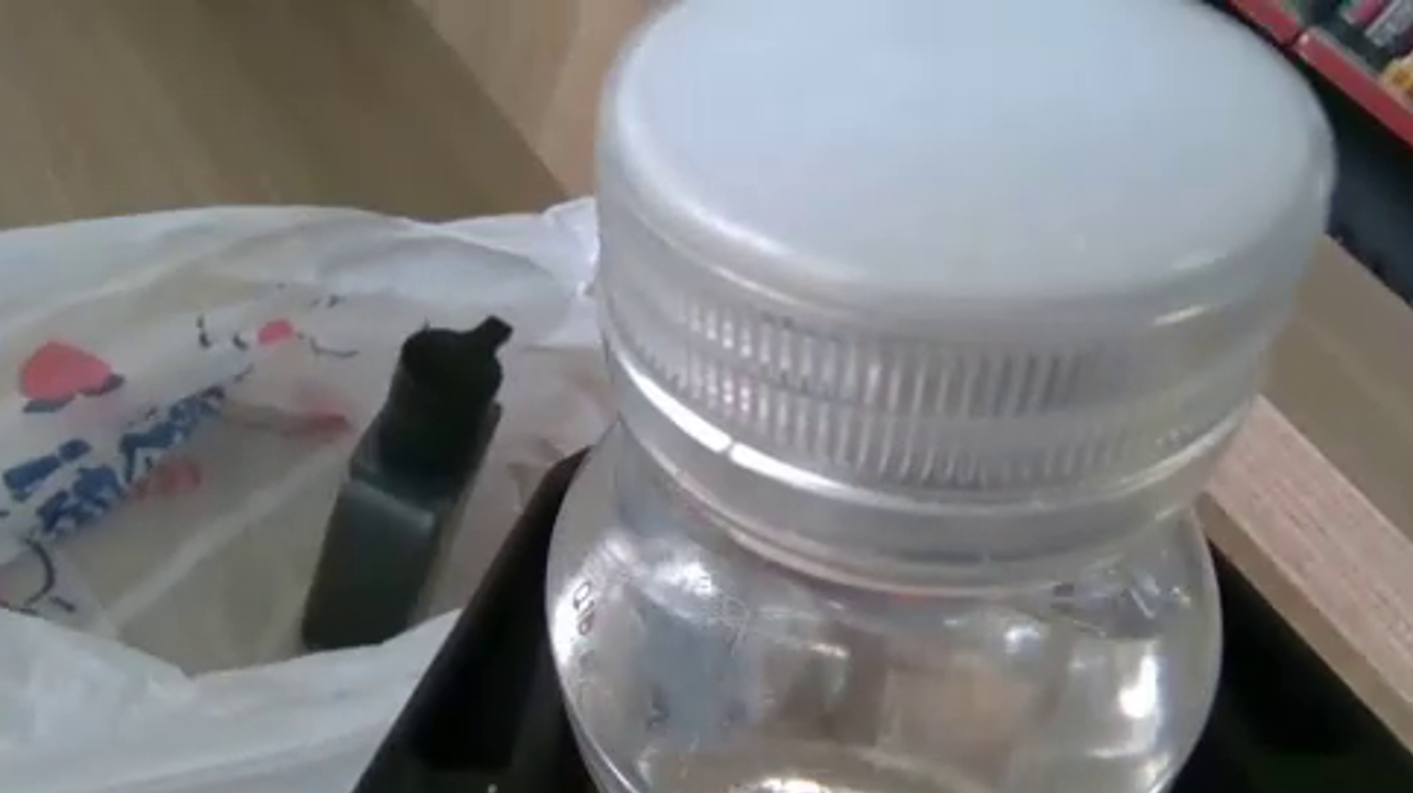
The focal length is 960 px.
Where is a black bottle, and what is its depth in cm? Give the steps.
Pixel: (416, 457)
Endpoints: (353, 462), (460, 508)
Span in the image = √((460 − 353)² + (508 − 462)²) = 116 px
Real span ≈ 3.5 cm
Depth = focal length × real span / span in the image = 960 × 3.5 / 116 = 29.0 cm
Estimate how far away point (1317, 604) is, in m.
0.220
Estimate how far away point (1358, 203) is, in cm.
192.3
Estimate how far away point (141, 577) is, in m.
0.346
